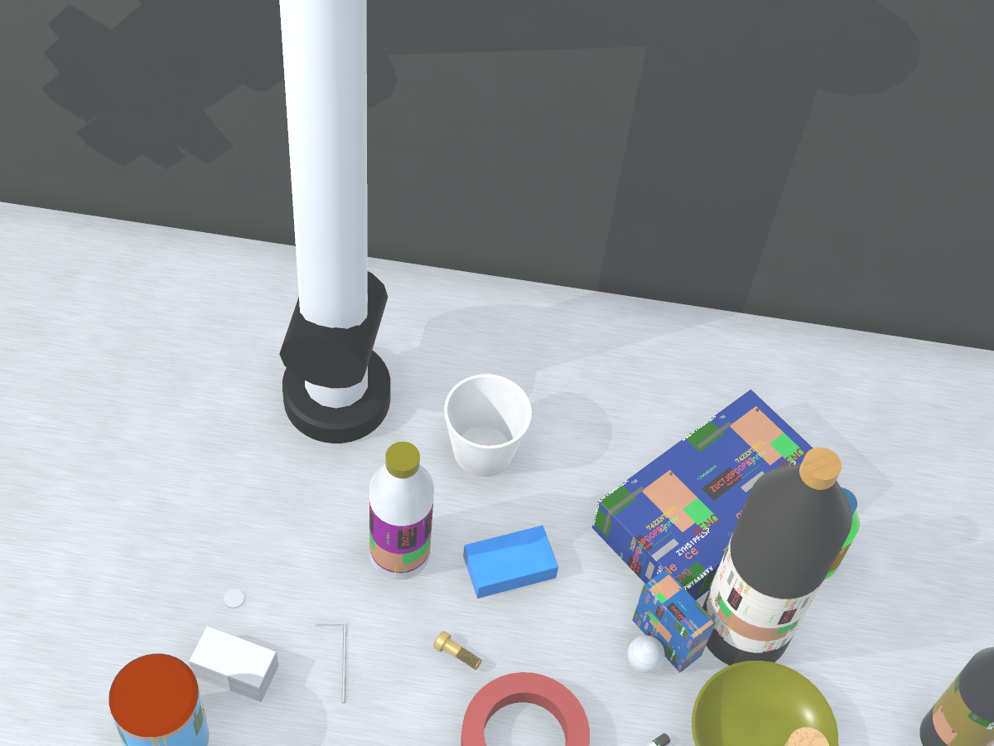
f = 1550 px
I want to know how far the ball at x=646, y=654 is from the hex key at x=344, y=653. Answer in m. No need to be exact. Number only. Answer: 0.3
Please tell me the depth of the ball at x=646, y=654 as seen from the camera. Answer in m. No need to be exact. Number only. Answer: 1.4
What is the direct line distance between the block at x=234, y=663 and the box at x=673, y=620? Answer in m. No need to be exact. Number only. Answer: 0.4
